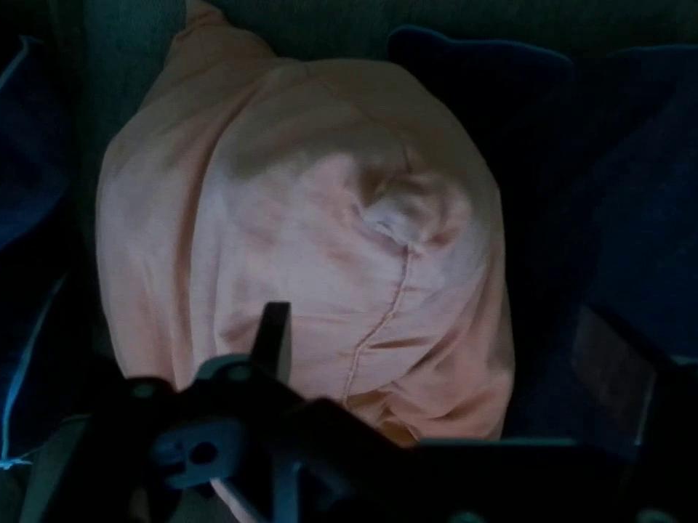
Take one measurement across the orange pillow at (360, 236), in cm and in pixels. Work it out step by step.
Actual span: about 22.6 cm
Edges: (101, 173), (503, 272)
Span in pixels = sqrt((503 - 101)^2 + (272 - 173)^2) = 414 px
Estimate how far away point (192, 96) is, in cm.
27.8
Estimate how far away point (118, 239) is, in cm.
28.8
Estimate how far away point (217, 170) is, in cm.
21.6
